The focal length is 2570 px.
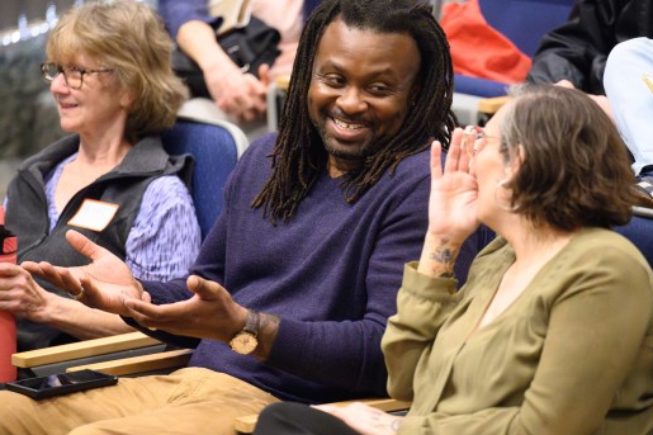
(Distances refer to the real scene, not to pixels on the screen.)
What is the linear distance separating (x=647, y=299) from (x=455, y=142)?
686 millimetres

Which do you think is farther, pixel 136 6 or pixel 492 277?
pixel 136 6

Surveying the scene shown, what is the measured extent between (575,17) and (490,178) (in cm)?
323

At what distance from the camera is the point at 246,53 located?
7.67m

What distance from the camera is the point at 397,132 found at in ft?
16.1

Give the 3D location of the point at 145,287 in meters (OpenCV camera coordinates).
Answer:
(-0.36, 0.14, 5.16)

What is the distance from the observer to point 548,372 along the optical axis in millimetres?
3679

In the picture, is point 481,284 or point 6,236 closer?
point 481,284

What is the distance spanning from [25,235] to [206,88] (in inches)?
62.9

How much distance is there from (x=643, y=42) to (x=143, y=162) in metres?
1.26

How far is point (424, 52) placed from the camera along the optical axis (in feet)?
16.2

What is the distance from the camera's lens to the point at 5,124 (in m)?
9.98

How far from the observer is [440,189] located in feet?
14.1

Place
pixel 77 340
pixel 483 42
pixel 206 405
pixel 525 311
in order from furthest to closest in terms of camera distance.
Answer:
pixel 483 42 > pixel 77 340 > pixel 206 405 > pixel 525 311

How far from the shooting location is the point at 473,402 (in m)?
3.93

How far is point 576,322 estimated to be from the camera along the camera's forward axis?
12.0ft

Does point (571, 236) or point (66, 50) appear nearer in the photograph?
point (571, 236)

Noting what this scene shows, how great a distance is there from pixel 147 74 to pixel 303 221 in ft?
5.13

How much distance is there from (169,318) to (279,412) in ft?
1.30

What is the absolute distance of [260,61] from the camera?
25.3ft

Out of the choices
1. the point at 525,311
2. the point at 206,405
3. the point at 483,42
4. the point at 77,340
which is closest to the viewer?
the point at 525,311

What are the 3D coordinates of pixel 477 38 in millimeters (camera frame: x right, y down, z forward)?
(456, -541, 7772)

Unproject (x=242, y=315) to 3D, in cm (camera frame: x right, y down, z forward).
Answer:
(-14, 17, 438)
